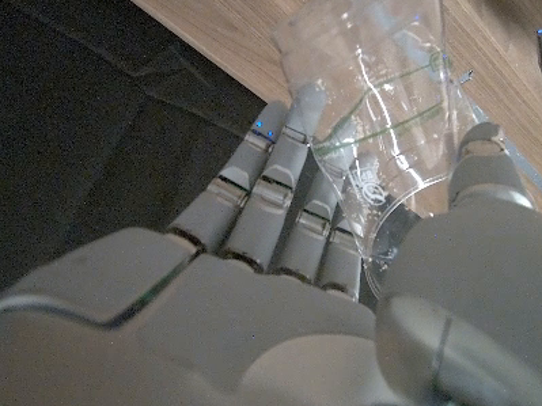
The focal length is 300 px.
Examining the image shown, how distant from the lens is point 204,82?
1.910 ft

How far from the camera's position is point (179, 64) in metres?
0.574

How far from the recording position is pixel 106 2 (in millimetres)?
551

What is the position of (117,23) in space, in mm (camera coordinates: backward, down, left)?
(-549, -269, 240)

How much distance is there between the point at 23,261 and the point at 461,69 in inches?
24.01

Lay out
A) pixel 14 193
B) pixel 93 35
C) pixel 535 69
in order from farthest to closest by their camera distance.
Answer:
pixel 93 35 → pixel 14 193 → pixel 535 69

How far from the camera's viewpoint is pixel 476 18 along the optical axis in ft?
1.106

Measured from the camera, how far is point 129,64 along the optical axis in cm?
54.2

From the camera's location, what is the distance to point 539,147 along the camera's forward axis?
17.03 inches

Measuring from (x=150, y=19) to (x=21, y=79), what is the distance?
8.20 inches

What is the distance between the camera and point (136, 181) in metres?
0.496

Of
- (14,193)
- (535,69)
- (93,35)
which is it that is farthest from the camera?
(93,35)

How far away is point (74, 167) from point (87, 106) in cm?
9.2

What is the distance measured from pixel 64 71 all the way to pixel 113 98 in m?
0.065

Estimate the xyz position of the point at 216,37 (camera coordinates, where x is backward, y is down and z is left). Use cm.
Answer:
(-52.9, -25.4, 8.3)

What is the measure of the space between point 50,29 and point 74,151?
178mm

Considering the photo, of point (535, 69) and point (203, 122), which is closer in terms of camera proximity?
point (535, 69)

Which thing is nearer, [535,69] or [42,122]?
[535,69]

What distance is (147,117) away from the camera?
1.737ft

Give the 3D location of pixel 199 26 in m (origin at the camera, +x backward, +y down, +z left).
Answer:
(-0.525, -0.265, 0.110)

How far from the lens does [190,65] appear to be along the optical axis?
579 mm

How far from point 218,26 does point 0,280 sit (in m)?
0.421
